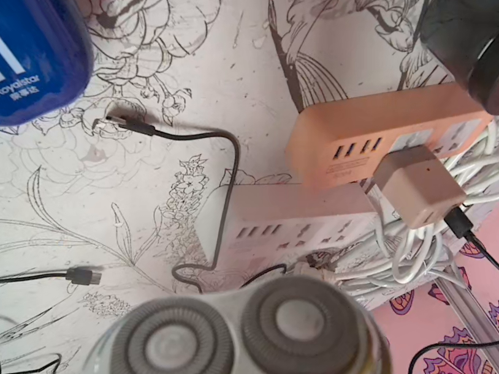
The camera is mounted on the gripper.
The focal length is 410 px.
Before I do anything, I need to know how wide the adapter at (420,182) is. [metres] 0.045 metres
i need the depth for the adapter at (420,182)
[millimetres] 274 millimetres
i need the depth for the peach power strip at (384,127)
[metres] 0.269 metres
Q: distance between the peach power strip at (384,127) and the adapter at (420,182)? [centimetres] 4.3 centimetres
